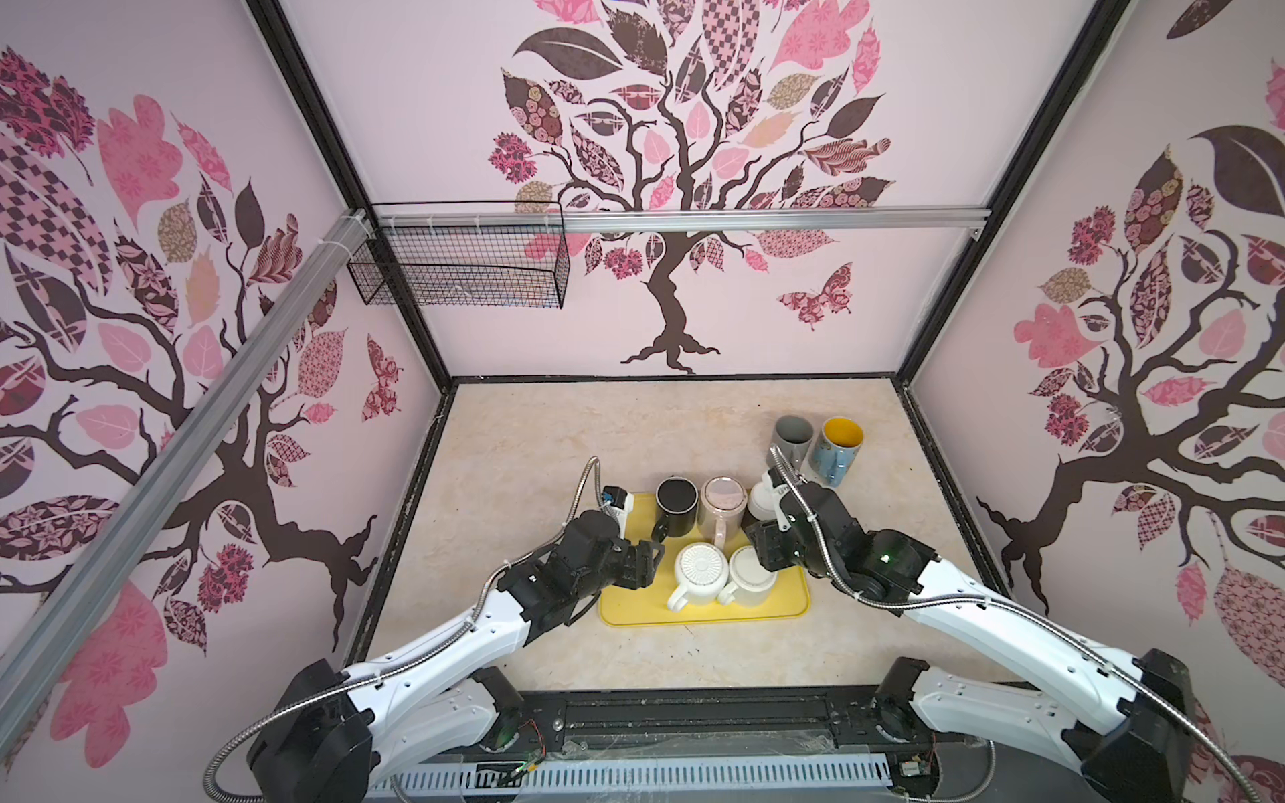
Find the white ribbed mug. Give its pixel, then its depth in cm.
(701, 571), 82.2 cm
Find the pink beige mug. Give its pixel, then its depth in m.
(721, 511), 0.874 m
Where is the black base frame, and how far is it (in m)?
(675, 724), 0.763 m
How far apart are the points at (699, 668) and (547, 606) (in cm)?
37.1
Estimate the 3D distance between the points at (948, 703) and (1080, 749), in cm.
14.9
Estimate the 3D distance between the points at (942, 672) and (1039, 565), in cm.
38.5
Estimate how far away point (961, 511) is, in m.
1.056
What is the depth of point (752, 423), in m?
1.146
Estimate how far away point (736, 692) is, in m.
0.792
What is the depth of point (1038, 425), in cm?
85.0
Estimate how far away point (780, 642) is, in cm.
83.4
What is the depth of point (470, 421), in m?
1.145
